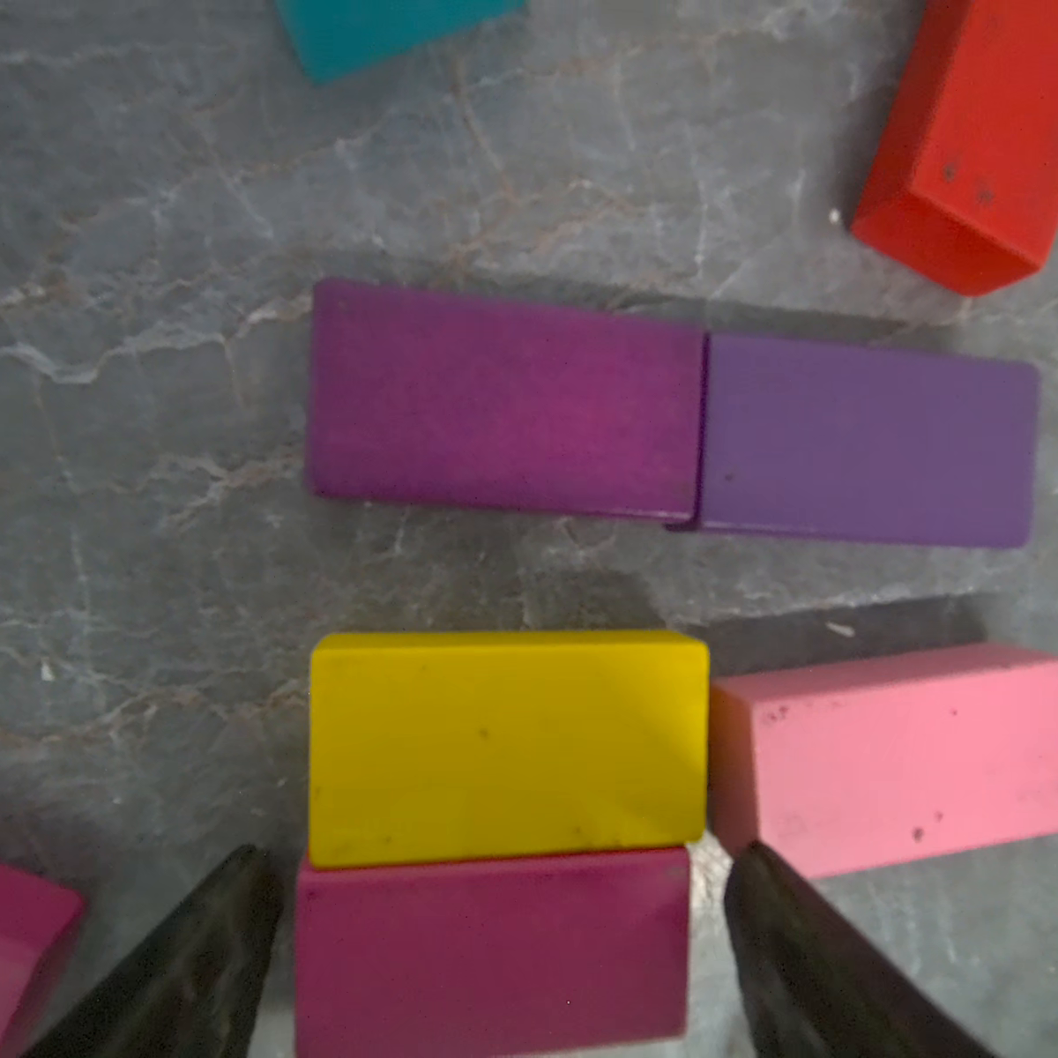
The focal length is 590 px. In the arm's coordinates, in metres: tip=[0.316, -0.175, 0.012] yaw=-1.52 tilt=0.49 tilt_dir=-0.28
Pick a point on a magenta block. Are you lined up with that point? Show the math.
Magenta block: pixel (490, 953)
Spot straight below the gripper: (495, 870)
Offset right in the picture ≈ -0.002 m
Offset up in the picture ≈ -0.008 m
Picture right, in the arm's axes = (cos(yaw), sin(yaw)) = (cos(-1.52), sin(-1.52)) = (0.051, -0.999)
Picture up, in the arm's axes = (-sin(yaw), cos(yaw)) = (0.999, 0.051)
Move = offset right · picture right + offset up · picture up = -0.002 · (0.051, -0.999) + (-0.008) · (0.999, 0.051) = (-0.008, 0.002) m
Target = tip + move = (0.316, -0.175) + (-0.008, 0.002) = (0.308, -0.173) m
Distance to move = √((-0.008)² + 0.002²) = 0.008 m
Lined up (within 0.02 m)? 0.008 < 0.02, so yes
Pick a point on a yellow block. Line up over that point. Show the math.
Yellow block: pixel (508, 746)
Spot straight below the gripper: (495, 870)
Offset right in the picture ≈ 0.000 m
Offset up in the picture ≈ 0.021 m
Picture right, in the arm's axes = (cos(yaw), sin(yaw)) = (cos(-1.52), sin(-1.52)) = (0.051, -0.999)
Picture up, in the arm's axes = (-sin(yaw), cos(yaw)) = (0.999, 0.051)
Move = offset right · picture right + offset up · picture up = 0.000 · (0.051, -0.999) + 0.021 · (0.999, 0.051) = (0.021, 0.001) m
Target = tip + move = (0.316, -0.175) + (0.021, 0.001) = (0.337, -0.174) m
Distance to move = √(0.021² + 0.001²) = 0.021 m
Lined up before moving (within 0.02 m)? 0.021 ≥ 0.02, so no
